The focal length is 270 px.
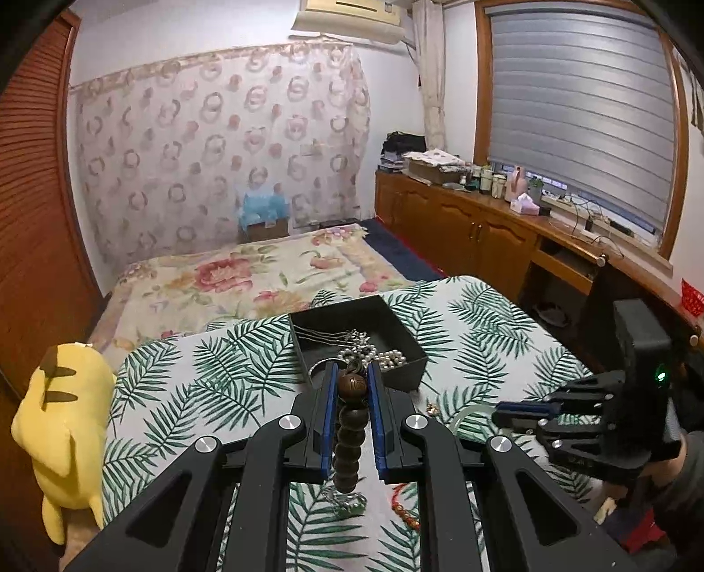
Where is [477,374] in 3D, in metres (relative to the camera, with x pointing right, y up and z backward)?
(0.169, -0.116, -0.326)

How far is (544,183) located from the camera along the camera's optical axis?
1.376 meters

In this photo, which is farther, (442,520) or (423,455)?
(423,455)

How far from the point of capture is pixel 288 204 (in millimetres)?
2082

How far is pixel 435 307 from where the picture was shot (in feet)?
1.486

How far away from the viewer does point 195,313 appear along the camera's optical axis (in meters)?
0.873

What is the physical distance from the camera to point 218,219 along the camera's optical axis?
187.3 centimetres

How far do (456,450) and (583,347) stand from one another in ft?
2.975

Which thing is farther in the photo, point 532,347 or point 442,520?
point 532,347

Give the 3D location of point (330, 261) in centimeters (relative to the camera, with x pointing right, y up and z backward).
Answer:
(-9.5, 11.1, -123.2)

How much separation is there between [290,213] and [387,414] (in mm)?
2192

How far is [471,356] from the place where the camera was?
0.354 meters

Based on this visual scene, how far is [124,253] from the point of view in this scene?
1575mm

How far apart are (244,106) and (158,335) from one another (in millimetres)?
1677

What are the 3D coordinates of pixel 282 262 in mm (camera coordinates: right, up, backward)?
(-316, 107, -1215)

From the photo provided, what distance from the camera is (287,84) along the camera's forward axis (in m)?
1.593

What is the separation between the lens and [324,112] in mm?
1813

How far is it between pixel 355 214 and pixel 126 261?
1969 millimetres

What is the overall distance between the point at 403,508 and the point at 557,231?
142.4 centimetres

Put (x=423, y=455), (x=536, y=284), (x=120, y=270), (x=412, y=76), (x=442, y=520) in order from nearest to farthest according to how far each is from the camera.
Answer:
1. (x=442, y=520)
2. (x=423, y=455)
3. (x=536, y=284)
4. (x=120, y=270)
5. (x=412, y=76)

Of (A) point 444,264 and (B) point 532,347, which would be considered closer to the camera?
(B) point 532,347

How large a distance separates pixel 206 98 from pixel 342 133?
3.626 ft

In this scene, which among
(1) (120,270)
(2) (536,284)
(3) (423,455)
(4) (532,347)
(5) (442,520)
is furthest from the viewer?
(1) (120,270)
